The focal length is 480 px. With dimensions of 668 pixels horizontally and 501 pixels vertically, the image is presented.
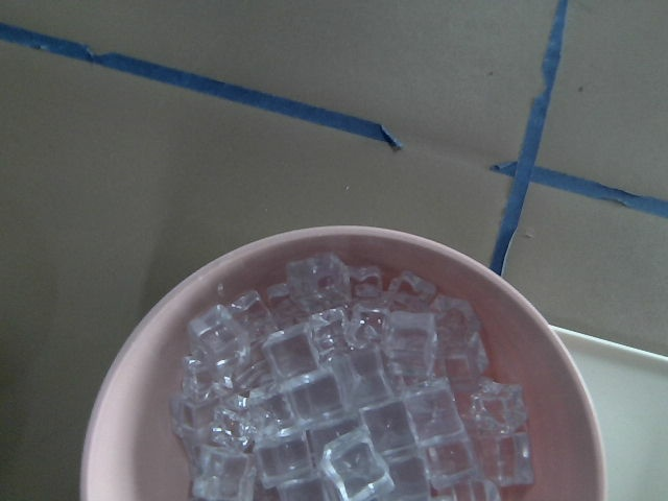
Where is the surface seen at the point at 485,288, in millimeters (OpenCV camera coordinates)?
(62, 16, 198)

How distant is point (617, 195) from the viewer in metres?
0.292

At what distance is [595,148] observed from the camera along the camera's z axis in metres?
0.292

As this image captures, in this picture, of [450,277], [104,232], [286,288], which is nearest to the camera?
[450,277]

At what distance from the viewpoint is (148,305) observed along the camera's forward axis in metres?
0.286

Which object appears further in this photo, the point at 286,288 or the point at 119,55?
the point at 119,55

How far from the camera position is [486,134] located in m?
0.291

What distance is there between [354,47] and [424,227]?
11.6cm

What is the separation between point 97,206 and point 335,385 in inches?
7.05

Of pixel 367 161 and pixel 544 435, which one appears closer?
pixel 544 435

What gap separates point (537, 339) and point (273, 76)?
0.207m

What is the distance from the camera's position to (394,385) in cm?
22.2

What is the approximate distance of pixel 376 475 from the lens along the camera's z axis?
0.715ft

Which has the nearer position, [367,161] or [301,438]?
[301,438]

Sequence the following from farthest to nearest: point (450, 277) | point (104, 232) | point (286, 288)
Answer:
point (104, 232)
point (286, 288)
point (450, 277)

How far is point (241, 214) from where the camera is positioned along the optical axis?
28.8 cm

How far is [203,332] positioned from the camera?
8.90 inches

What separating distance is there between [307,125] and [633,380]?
0.808 feet

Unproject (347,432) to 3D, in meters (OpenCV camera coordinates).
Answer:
(0.005, 0.084, 0.220)

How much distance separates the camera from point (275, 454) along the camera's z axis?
0.222 m

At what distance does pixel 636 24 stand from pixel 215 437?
33.8 cm

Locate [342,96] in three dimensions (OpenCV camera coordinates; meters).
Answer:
(0.005, -0.092, 0.290)

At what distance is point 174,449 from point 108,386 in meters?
0.074
